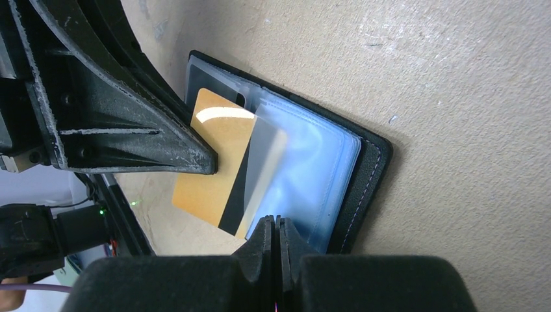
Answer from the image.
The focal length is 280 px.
Tell me which of the card holder located at (370, 170) and the yellowish-tan credit card located at (224, 143) is more distant from the lens.
The yellowish-tan credit card.
What is the Euclidean distance between the card holder located at (370, 170) and the yellowish-tan credit card located at (224, 143)?
About 3.2 inches.
Please report the distance between the lens and the point at (444, 121).
About 3.8 inches from the camera.
what's the real distance the point at (234, 199) to the point at (75, 64)
roughly 4.3 inches
Of the point at (298, 160) and the point at (234, 199), which is a longer way from the camera?
The point at (234, 199) is further.
Estimate depth: the point at (75, 64).
It's about 5.6 inches away.
Estimate depth: the point at (344, 129).
Estimated at 4.6 inches.
